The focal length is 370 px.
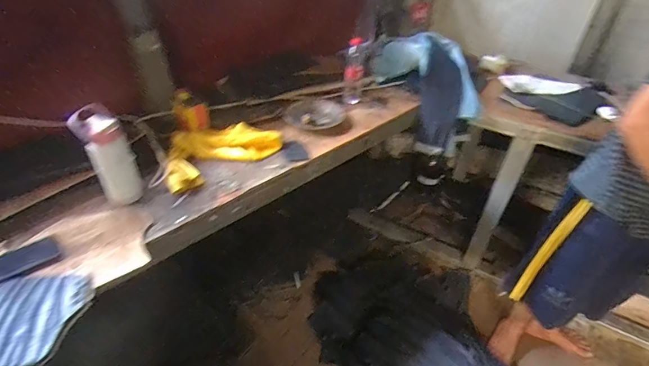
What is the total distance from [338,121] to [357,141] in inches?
3.84

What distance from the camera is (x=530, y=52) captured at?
1.643 m

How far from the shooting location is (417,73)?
4.638ft

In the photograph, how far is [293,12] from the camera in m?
1.558

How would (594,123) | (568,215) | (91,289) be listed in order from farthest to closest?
1. (594,123)
2. (568,215)
3. (91,289)

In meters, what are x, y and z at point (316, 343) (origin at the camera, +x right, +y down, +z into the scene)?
(-0.029, 0.617, 1.433)

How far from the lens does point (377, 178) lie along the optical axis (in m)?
1.971

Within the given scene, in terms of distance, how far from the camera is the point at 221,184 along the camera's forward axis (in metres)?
0.959

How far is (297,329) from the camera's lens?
1.484 m

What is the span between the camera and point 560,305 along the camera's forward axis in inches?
46.60

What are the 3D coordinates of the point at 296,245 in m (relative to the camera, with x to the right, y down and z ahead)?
(-0.137, 0.299, 1.793)

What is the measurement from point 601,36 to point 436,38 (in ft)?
2.244

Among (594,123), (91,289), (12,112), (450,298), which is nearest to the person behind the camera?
(91,289)

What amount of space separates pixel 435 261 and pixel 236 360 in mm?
959

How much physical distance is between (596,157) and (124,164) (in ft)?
3.939

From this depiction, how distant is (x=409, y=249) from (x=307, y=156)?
3.018 feet

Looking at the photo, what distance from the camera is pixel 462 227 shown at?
6.236 feet

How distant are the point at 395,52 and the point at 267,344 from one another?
1.240m

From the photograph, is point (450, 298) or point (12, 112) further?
point (450, 298)

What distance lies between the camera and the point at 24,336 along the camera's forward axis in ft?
2.063

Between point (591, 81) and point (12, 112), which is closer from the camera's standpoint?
point (12, 112)

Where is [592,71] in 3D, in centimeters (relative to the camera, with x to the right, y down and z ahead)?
(111.0, -46.2, 154.5)

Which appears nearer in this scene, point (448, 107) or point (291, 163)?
point (291, 163)
